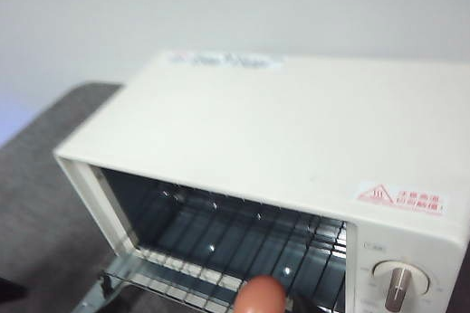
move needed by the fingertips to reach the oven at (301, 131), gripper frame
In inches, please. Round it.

Right: 3 in / up: 0 in / forward: 10 in.

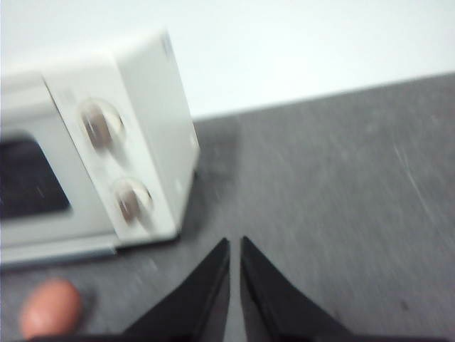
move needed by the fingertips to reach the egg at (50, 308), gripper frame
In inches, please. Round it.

Left: 6 in / down: 6 in / forward: 4 in.

